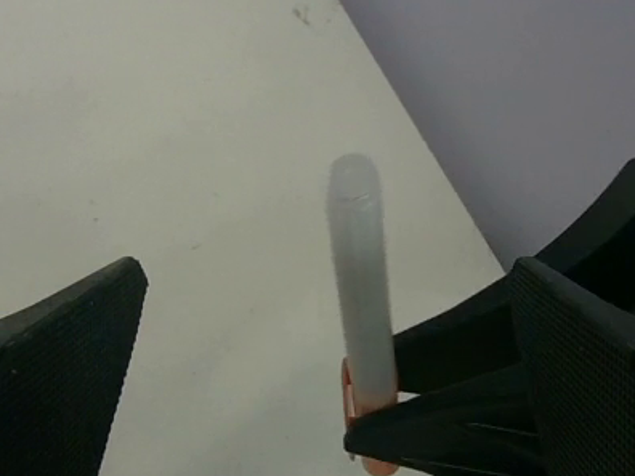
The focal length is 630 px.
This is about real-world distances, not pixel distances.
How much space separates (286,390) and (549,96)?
473 millimetres

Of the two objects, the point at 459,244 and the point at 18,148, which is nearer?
the point at 18,148

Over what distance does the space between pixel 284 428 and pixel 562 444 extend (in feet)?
1.20

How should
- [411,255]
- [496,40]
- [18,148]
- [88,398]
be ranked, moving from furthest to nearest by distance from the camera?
1. [496,40]
2. [411,255]
3. [18,148]
4. [88,398]

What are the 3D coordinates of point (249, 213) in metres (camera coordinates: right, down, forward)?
(-0.056, -0.020, 0.520)

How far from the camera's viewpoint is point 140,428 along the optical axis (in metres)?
0.39

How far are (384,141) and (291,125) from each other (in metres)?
0.15

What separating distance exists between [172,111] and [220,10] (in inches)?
5.92

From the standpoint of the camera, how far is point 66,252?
0.40 meters

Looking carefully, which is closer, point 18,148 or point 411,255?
point 18,148

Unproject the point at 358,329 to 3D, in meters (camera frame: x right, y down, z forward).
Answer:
(0.012, 0.026, 0.179)

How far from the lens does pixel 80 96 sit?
44.9cm

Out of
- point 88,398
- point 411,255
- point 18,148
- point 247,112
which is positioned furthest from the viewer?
point 411,255

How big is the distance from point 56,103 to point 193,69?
0.14 metres

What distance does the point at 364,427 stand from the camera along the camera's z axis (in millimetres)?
190

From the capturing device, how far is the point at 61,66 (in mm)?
446

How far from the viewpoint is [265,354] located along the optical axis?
475 mm

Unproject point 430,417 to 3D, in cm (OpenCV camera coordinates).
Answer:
(3.3, 5.1, 18.2)

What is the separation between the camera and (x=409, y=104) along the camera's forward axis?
0.81 m

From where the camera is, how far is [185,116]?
20.12 inches

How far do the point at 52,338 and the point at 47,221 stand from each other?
31.4 cm

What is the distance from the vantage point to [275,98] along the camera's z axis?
1.969ft

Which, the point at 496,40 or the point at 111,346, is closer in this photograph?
the point at 111,346
